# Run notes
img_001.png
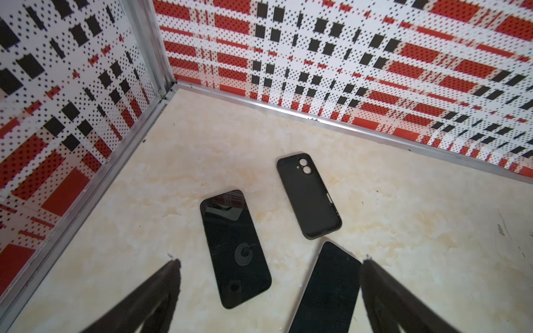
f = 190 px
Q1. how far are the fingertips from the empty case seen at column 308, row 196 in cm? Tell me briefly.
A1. Approximately 26.3 cm.

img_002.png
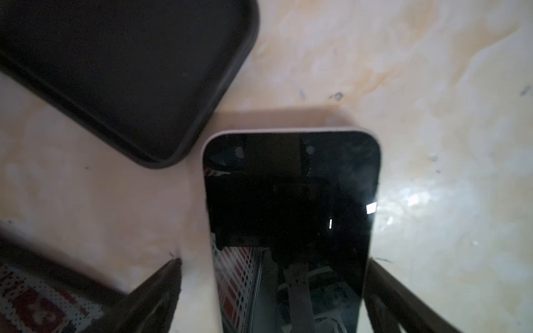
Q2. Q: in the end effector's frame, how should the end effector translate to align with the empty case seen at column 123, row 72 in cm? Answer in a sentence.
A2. Correction is 5.6 cm left and 8.5 cm up.

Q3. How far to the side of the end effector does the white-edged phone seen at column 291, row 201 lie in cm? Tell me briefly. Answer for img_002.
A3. Roughly 1.0 cm right.

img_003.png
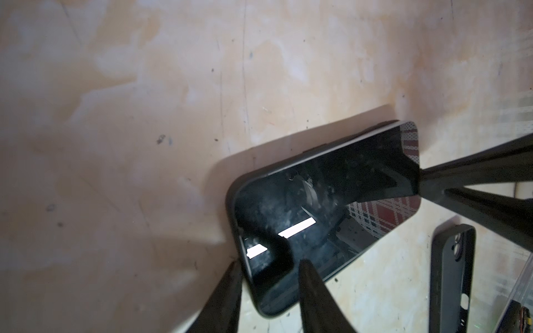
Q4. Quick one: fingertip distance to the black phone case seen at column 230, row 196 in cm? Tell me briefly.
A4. About 4.1 cm.

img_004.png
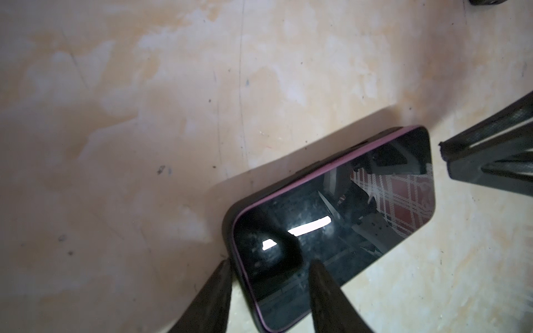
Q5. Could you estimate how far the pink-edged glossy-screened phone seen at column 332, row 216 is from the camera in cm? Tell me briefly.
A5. Around 10.7 cm.

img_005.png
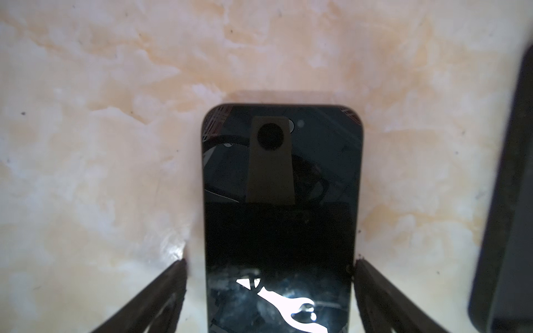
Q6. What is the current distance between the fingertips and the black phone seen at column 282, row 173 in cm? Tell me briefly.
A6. Estimated at 4.8 cm.

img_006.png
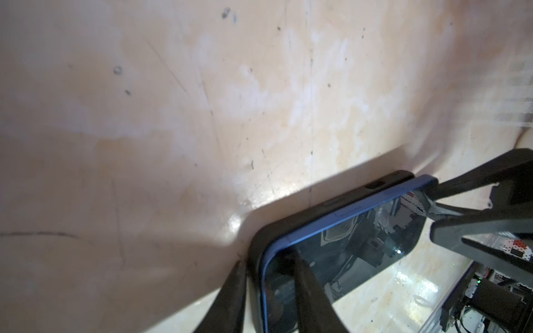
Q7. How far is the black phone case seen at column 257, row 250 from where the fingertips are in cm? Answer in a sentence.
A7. The gap is 1.2 cm.

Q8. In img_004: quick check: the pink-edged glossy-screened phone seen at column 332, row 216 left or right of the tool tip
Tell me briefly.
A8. Confirmed: right.

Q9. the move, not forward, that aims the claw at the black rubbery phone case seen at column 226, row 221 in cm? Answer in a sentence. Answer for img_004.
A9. Move 2.1 cm left and 2.3 cm up.

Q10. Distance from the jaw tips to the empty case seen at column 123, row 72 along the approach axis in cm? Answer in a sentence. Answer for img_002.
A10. That'd be 2.0 cm.

